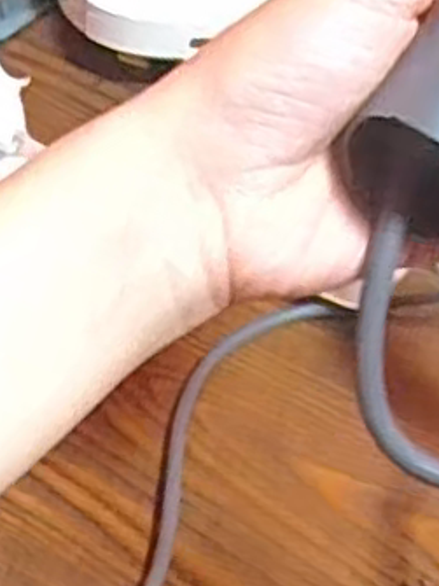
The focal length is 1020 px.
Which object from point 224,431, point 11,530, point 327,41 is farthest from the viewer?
point 224,431

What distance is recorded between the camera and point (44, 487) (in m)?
0.408

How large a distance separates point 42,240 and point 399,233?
0.082 m

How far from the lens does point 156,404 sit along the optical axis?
17.61 inches

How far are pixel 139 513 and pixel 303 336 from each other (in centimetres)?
12.7

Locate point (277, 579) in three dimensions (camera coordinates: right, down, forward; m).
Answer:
(0.023, 0.114, 0.399)

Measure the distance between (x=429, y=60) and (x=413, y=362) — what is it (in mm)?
276

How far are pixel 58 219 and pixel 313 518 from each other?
0.234m

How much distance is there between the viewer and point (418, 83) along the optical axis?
0.746ft

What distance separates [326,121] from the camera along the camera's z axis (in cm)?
22.7

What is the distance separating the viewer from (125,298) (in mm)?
229

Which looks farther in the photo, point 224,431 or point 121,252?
point 224,431

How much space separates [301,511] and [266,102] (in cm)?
23.9

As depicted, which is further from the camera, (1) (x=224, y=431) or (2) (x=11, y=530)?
(1) (x=224, y=431)

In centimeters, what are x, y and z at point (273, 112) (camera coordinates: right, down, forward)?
(1.1, -3.7, 22.4)

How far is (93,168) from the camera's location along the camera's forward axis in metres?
0.229

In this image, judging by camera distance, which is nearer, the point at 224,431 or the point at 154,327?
the point at 154,327

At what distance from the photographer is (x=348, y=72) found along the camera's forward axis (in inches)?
8.86

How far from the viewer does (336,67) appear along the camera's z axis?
0.224m

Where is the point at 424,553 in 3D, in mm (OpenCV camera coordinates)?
(83, 106, 412)

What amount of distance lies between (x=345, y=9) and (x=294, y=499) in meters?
0.249

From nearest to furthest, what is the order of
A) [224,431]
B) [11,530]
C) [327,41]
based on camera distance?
[327,41] → [11,530] → [224,431]

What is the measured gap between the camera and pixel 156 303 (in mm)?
232
